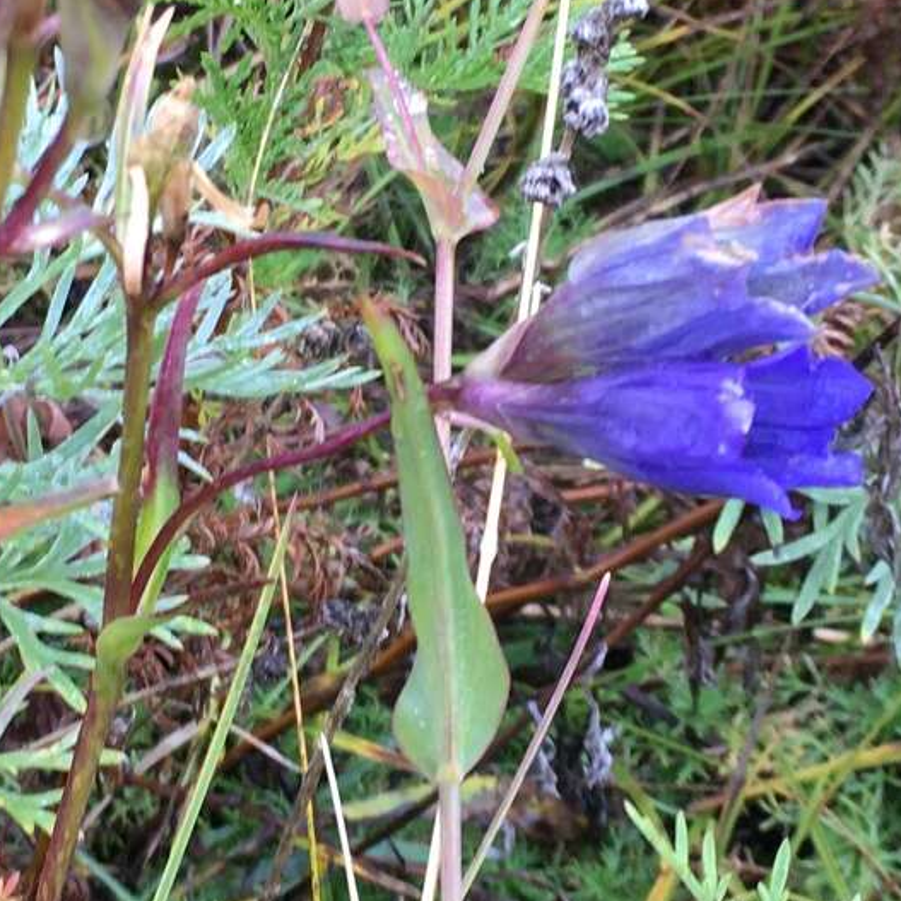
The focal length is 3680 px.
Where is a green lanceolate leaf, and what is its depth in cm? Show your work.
Location: (438, 587)
Opposite edges: (375, 300), (462, 775)
Span in the image = sqrt((462 - 375)^2 + (775 - 300)^2) = 483 px
True span ≈ 5.2 cm
Depth = focal length * true span / span in the image = 3680 * 5.2 / 483 = 39.6 cm
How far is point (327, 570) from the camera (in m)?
0.56
